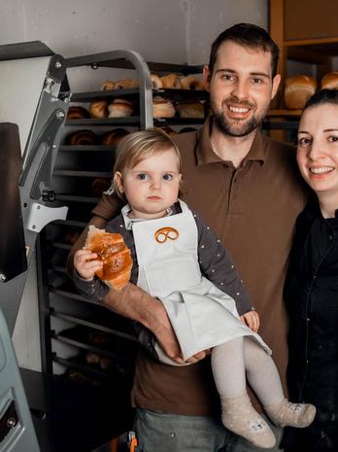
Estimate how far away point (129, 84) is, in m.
2.76
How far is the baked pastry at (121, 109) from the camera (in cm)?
267.2
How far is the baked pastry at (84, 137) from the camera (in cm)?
280.5
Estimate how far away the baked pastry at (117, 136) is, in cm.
269.1
